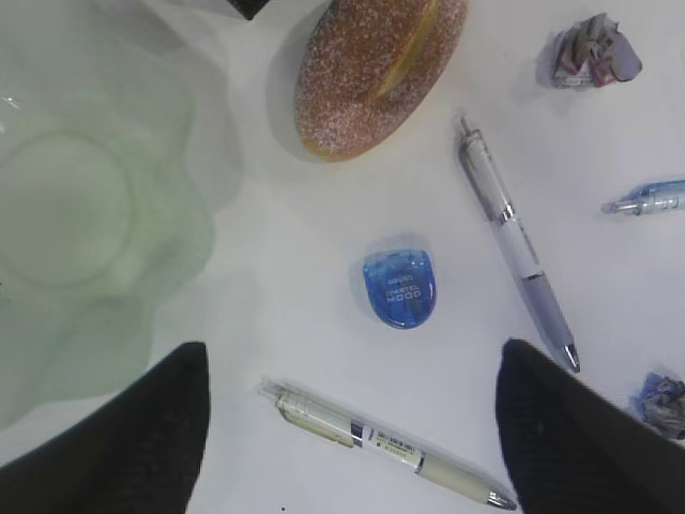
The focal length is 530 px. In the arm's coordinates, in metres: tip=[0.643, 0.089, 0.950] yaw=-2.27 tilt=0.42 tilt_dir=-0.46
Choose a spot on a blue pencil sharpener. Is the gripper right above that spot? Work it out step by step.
Blue pencil sharpener: at (399, 288)
Going straight down, the gripper lands at: (379, 313)
Error right in the picture ≈ 0.010 m
Error up in the picture ≈ 0.014 m
Picture right, in the arm's axes = (cos(yaw), sin(yaw)) = (cos(-2.27), sin(-2.27)) = (-0.644, -0.765)
Picture up, in the arm's axes = (-sin(yaw), cos(yaw)) = (0.765, -0.644)
Move = error right × picture right + error up × picture up = 0.010 × (-0.644, -0.765) + 0.014 × (0.765, -0.644) = (0.004, -0.017) m
Goal = tip + move = (0.643, 0.089) + (0.004, -0.017) = (0.647, 0.072) m
Length of the move = √(0.004² + (-0.017)²) = 0.017 m
Lined up (within 0.02 m)? 0.017 < 0.02, so yes
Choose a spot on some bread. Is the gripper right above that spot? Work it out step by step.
Bread: at (378, 75)
Going straight down, the gripper lands at: (379, 313)
Error right in the picture ≈ 0.000 m
Error up in the picture ≈ 0.112 m
Picture right, in the arm's axes = (cos(yaw), sin(yaw)) = (cos(-2.27), sin(-2.27)) = (-0.644, -0.765)
Picture up, in the arm's axes = (-sin(yaw), cos(yaw)) = (0.765, -0.644)
Move = error right × picture right + error up × picture up = 0.000 × (-0.644, -0.765) + 0.112 × (0.765, -0.644) = (0.086, -0.072) m
Goal = tip + move = (0.643, 0.089) + (0.086, -0.072) = (0.729, 0.017) m
Length of the move = √(0.086² + (-0.072)²) = 0.112 m
Lined up (within 0.02 m)? 0.112 ≥ 0.02, so no
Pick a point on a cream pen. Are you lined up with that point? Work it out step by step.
Cream pen: at (386, 443)
Going straight down, the gripper lands at: (379, 313)
Error right in the picture ≈ 0.003 m
Error up in the picture ≈ -0.069 m
Picture right, in the arm's axes = (cos(yaw), sin(yaw)) = (cos(-2.27), sin(-2.27)) = (-0.644, -0.765)
Picture up, in the arm's axes = (-sin(yaw), cos(yaw)) = (0.765, -0.644)
Move = error right × picture right + error up × picture up = 0.003 × (-0.644, -0.765) + (-0.069) × (0.765, -0.644) = (-0.055, 0.042) m
Goal = tip + move = (0.643, 0.089) + (-0.055, 0.042) = (0.588, 0.131) m
Length of the move = √((-0.055)² + 0.042²) = 0.069 m
Lined up (within 0.02 m)? 0.069 ≥ 0.02, so no
